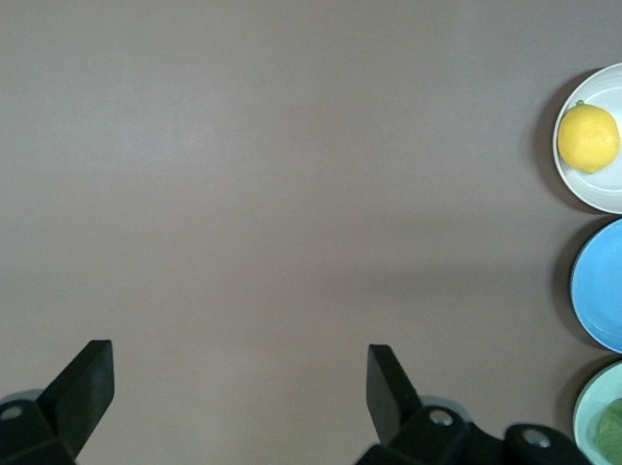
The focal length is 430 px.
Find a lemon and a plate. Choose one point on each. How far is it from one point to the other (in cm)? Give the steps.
Lemon: pixel (589, 135), depth ≈ 52.6 cm
Plate: pixel (597, 189), depth ≈ 56.5 cm
Offset across the image ≈ 7.6 cm
Depth offset = 56.5 − 52.6 = 3.9 cm
Straight-line distance = √(offset across the image² + depth offset²) = √(7.6² + 3.9²) = 8.5 cm
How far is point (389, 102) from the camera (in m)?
0.582
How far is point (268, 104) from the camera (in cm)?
59.0
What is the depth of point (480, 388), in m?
0.611
